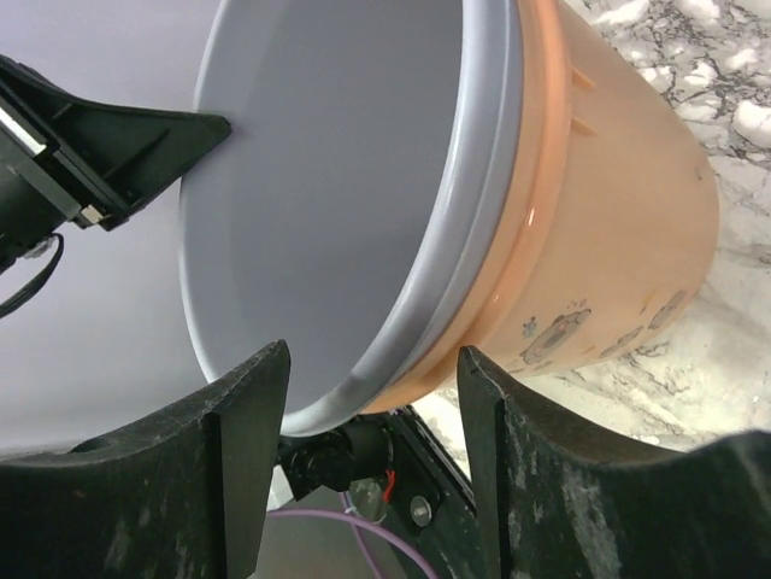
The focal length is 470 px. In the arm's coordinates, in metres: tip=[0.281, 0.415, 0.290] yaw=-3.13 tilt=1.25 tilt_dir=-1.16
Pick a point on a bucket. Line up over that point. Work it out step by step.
Bucket: pixel (392, 129)
Going straight down, the gripper lands at: (505, 360)
Gap right in the image ≈ -0.077 m
Gap up in the image ≈ 0.142 m
Image right, in the arm's axes = (cos(yaw), sin(yaw)) = (cos(-3.13), sin(-3.13)) = (-1.000, -0.012)
Image up, in the arm's axes = (-sin(yaw), cos(yaw)) = (0.012, -1.000)
Move = gap right × image right + gap up × image up = -0.077 × (-1.000, -0.012) + 0.142 × (0.012, -1.000) = (0.079, -0.141) m
New position = tip + move = (0.281, 0.415) + (0.079, -0.141) = (0.360, 0.274) m
Length of the move = √(0.079² + (-0.141)²) = 0.162 m
Lined up to begin with (within 0.02 m)? 0.162 ≥ 0.02, so no
